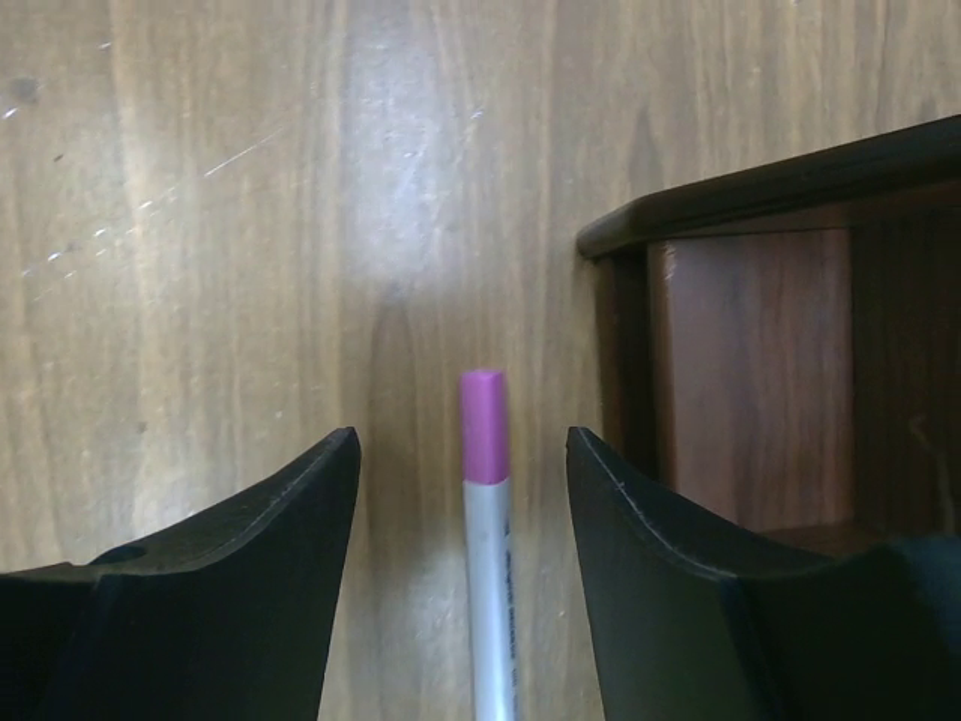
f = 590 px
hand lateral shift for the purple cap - 6 mm to the right.
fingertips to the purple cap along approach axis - 17 mm.
